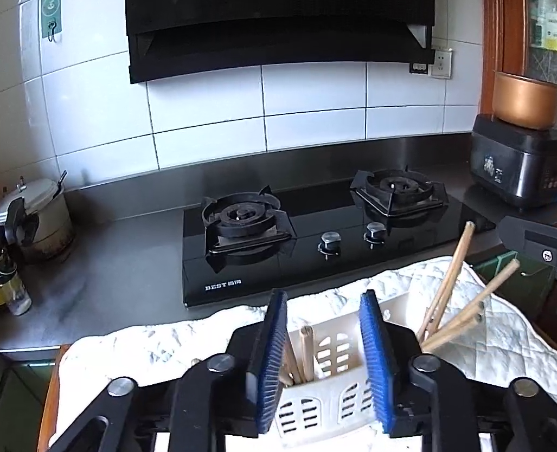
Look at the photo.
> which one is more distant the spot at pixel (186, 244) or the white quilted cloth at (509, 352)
spot at pixel (186, 244)
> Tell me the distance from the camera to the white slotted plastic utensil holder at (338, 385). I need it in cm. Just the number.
27
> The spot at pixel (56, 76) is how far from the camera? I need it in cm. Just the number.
74
